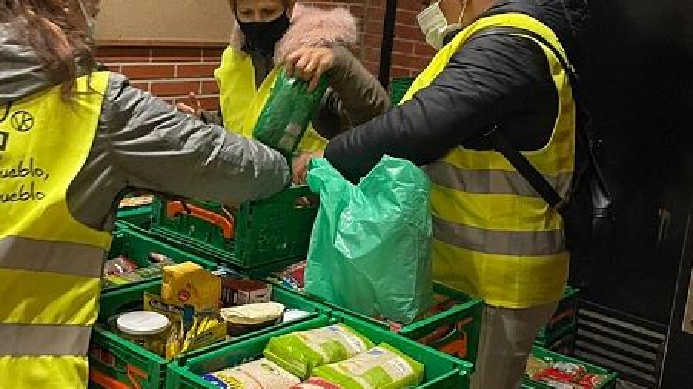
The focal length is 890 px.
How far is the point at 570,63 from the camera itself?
2007mm

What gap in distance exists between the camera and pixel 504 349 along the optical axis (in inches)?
82.5

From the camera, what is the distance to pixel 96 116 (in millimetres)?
1374

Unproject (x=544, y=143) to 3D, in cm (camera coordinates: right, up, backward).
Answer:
(44, 11, -197)

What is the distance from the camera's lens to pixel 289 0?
235cm

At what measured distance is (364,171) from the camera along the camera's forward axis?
1.98m

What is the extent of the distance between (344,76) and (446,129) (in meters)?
0.32

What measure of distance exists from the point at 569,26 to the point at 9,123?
1267mm

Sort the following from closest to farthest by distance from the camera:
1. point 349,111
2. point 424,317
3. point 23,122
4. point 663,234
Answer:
point 23,122, point 424,317, point 349,111, point 663,234

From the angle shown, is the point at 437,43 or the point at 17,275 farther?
the point at 437,43

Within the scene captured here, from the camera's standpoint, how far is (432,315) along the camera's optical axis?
1.82 metres

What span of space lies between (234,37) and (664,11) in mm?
2137

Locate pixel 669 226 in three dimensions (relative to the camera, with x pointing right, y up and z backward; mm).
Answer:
(1423, -141, -3952)

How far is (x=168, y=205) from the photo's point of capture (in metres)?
2.08

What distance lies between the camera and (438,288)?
1.98 metres

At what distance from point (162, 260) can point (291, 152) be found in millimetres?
369

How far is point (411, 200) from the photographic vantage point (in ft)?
5.76

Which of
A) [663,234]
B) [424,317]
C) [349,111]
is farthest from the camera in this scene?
[663,234]

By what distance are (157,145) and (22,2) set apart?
32 cm

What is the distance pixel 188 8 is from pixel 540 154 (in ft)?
6.61

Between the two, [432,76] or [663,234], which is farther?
[663,234]

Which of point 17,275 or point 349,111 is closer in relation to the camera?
point 17,275

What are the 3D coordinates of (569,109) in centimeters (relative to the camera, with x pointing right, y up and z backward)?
(50, 19, -199)
